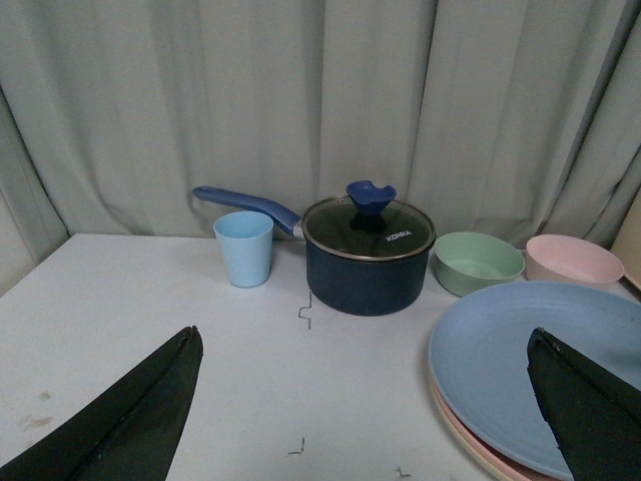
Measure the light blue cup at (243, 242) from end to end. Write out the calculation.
Real size ≈ 10.2 cm
Edge pixels: (243, 211), (243, 287)
Apparent size = 287 - 211 = 76 px
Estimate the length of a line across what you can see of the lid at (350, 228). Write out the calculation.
Real size ≈ 16.6 cm
Edge pixels: (302, 224), (435, 235)
Apparent size = √((435 - 302)² + (235 - 224)²) = 133 px
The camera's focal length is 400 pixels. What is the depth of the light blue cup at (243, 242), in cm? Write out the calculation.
Depth = focal length · real size / apparent size = 400 · 10.2 / 76 = 53.7 cm
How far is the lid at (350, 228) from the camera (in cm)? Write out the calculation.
Depth = focal length · real size / apparent size = 400 · 16.6 / 133 = 49.9 cm
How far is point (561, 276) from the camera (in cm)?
51.5
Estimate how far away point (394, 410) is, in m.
0.377
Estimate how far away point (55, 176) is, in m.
0.580
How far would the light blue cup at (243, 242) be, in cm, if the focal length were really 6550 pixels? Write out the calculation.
Depth = focal length · real size / apparent size = 6550 · 10.2 / 76 = 879.1 cm
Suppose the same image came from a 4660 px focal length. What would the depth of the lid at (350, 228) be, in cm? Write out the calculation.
Depth = focal length · real size / apparent size = 4660 · 16.6 / 133 = 581.6 cm
